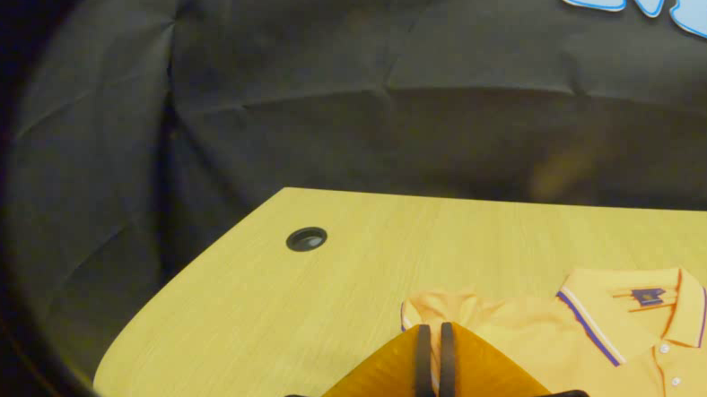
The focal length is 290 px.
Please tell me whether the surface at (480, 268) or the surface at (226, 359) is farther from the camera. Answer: The surface at (480, 268)
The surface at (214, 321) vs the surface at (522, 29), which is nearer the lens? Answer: The surface at (214, 321)
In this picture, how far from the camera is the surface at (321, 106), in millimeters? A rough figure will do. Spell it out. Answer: Five hundred eighteen millimetres
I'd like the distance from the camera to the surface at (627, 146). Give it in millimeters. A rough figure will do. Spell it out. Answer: Two hundred ninety-four millimetres
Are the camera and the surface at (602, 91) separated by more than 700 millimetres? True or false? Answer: False
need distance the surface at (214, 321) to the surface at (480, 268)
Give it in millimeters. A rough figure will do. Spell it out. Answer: Two hundred ninety millimetres
